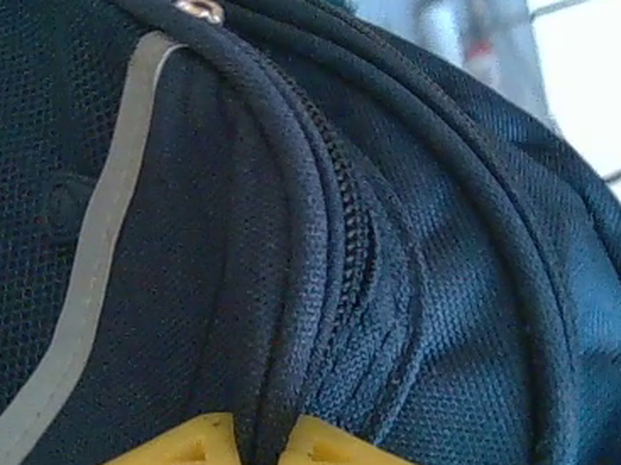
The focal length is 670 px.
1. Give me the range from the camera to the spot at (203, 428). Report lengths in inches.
3.4
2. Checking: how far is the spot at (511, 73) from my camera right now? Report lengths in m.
0.362
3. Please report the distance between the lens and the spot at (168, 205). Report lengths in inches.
4.7
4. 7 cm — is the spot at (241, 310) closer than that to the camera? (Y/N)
N.
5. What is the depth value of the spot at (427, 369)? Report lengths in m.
0.119
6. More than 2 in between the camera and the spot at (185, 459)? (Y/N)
Y.
